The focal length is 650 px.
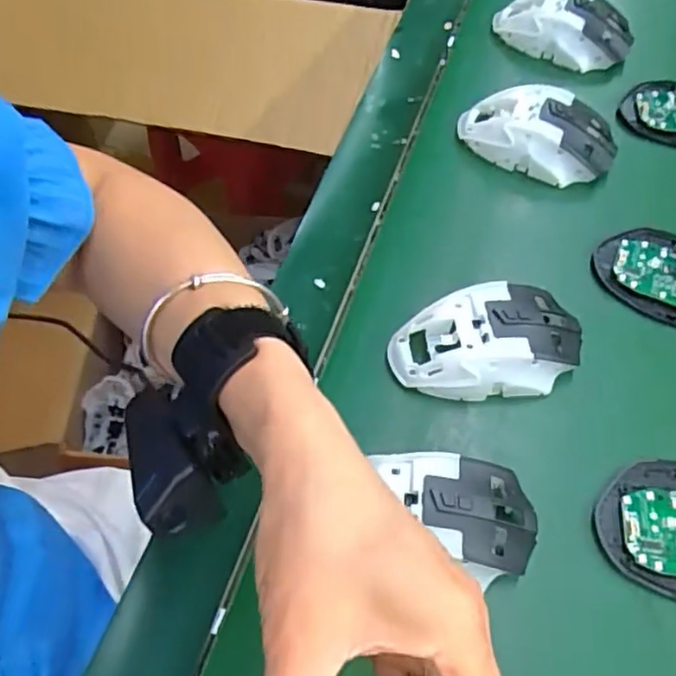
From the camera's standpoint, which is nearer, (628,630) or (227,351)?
(227,351)

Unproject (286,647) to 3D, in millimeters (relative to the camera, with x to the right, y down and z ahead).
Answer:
(-15, 90, 190)

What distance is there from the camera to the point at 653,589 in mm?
337

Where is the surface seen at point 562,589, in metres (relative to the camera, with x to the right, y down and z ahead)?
(0.116, 0.131, 0.336)

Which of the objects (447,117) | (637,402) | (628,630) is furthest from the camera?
(447,117)

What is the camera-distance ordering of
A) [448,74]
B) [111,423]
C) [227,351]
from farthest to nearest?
1. [111,423]
2. [448,74]
3. [227,351]

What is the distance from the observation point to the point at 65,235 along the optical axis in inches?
11.92

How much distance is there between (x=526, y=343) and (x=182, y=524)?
21.9cm

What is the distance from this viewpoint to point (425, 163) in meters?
0.512

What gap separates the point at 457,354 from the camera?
377 mm

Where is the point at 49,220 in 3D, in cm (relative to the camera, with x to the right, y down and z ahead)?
(-13.1, -5.3, 29.3)

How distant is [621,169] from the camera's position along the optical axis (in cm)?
48.4

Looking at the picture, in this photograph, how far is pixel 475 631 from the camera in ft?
0.652

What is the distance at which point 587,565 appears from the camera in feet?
1.123

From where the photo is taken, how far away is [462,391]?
38.3cm

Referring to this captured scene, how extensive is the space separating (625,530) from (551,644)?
73mm

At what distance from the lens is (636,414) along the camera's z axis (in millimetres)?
390

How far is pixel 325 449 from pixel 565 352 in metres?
0.226

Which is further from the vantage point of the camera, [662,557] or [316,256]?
[316,256]

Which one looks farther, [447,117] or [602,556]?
[447,117]

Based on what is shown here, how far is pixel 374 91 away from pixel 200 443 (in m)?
0.382

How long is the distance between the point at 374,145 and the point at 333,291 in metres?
0.143

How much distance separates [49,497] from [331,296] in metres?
0.265
